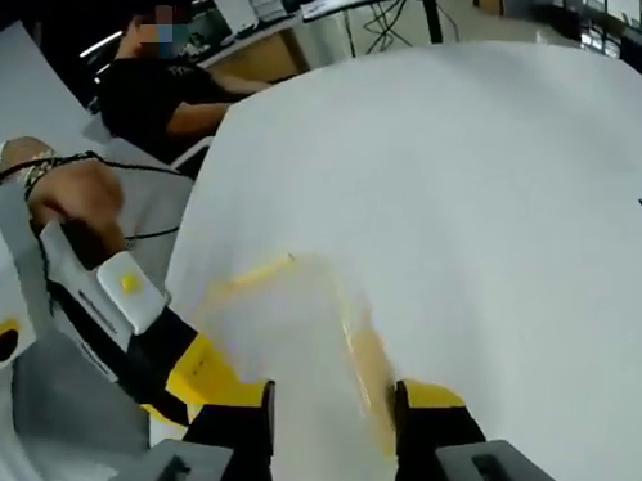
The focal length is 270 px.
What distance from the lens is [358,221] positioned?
247 mm

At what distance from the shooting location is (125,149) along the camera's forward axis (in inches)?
13.21

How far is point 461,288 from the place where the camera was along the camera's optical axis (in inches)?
7.15

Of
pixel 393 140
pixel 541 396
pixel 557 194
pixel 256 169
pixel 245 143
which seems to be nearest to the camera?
pixel 541 396

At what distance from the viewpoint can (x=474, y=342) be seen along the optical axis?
6.19 inches

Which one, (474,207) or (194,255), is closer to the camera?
(474,207)

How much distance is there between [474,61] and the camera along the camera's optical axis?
1.209ft

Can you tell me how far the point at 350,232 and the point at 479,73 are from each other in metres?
0.376

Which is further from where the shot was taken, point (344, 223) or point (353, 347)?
point (344, 223)

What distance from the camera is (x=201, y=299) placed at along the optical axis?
26.6 cm

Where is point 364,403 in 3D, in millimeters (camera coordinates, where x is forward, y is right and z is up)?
(162, 30, -111)

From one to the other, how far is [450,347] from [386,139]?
0.781 ft

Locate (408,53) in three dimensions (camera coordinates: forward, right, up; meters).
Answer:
(0.447, 0.175, 0.394)

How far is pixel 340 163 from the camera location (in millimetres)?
302

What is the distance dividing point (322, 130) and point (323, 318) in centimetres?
25.9

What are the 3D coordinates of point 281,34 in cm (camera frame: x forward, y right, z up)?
(151.0, -28.9, 147.5)

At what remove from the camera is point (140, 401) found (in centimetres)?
12.9

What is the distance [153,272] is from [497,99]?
54.2 cm

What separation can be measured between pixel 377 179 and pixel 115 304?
249mm

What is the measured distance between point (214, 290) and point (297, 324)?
10.8 cm

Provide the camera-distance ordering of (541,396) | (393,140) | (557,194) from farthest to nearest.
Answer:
(393,140), (557,194), (541,396)

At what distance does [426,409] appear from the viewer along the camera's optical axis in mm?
81

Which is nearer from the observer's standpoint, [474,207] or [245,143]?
[474,207]
